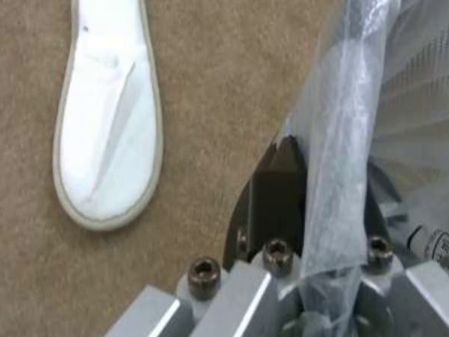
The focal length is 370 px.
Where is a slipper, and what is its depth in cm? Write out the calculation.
Pixel: (109, 135)
Endpoints: (62, 90), (159, 100)
Span in the image = sqrt((159 - 62)^2 + (100 - 90)^2) = 98 px
Physical span: about 10.3 cm
Distance from the camera = focal length * physical span / span in the image = 370 * 10.3 / 98 = 38.9 cm
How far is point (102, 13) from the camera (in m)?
0.436
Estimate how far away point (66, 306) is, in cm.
34.8
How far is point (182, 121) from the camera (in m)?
0.440
